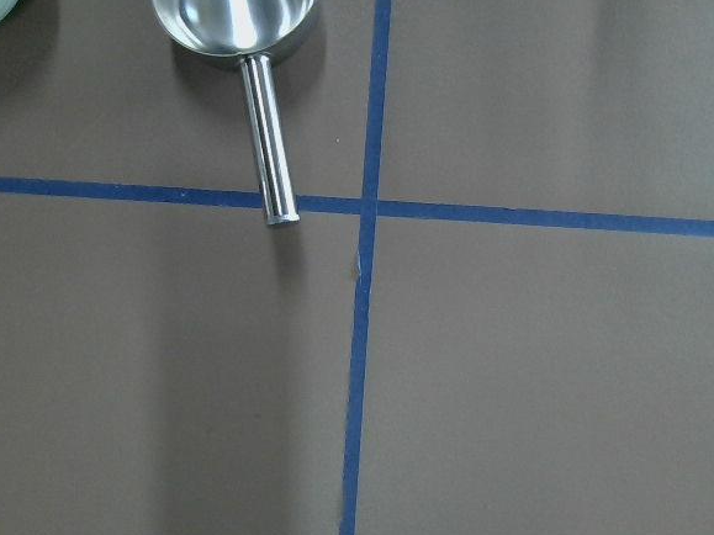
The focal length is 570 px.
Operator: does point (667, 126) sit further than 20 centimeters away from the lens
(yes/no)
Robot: Yes
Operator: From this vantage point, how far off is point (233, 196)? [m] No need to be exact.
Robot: 0.36 meters
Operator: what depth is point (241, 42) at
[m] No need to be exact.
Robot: 0.33 meters
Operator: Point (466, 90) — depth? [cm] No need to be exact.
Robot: 36 centimeters
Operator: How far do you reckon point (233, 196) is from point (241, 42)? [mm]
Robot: 92 millimeters
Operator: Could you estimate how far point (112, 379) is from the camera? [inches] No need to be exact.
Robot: 15 inches
